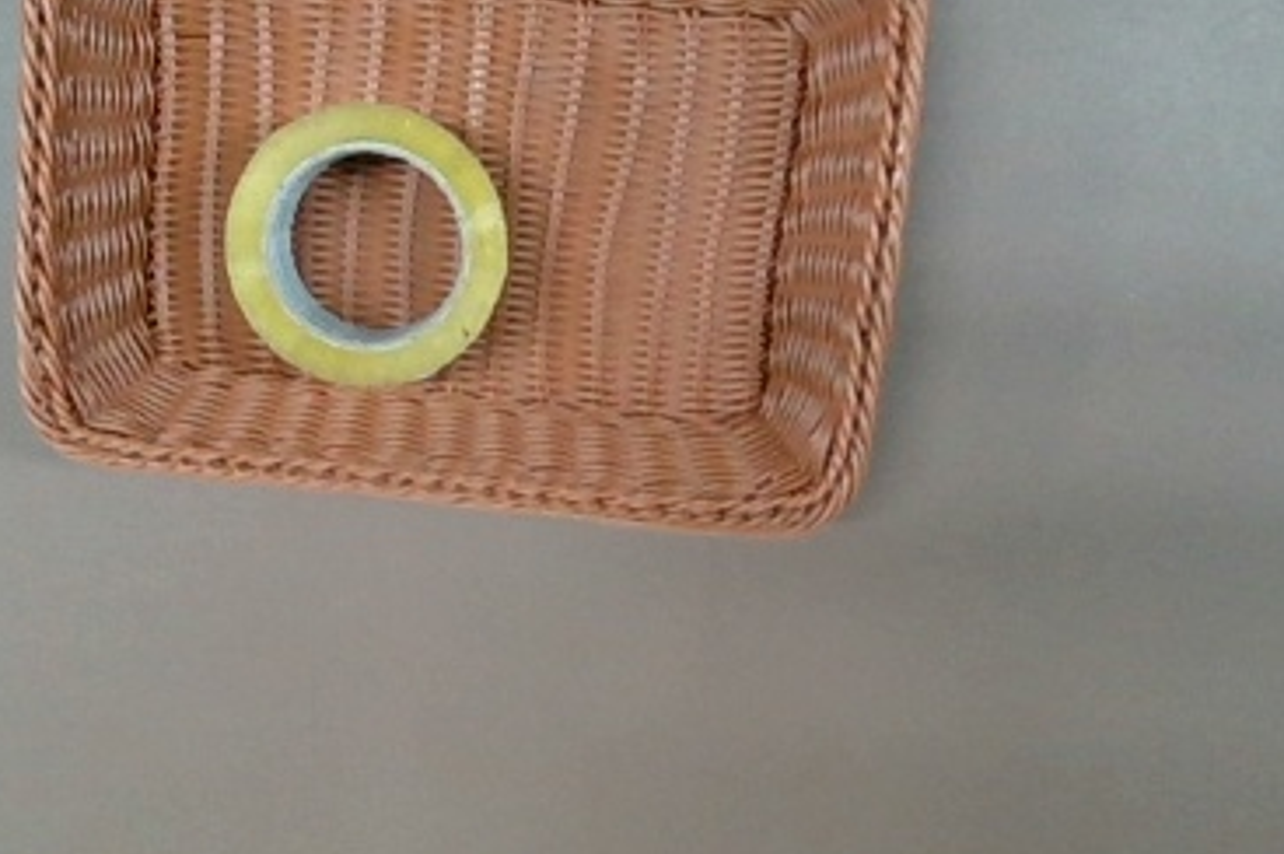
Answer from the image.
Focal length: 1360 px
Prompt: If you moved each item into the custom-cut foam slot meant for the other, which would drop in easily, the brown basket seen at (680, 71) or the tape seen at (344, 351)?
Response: The tape.

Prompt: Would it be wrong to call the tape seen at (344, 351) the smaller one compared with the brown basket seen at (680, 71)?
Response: No.

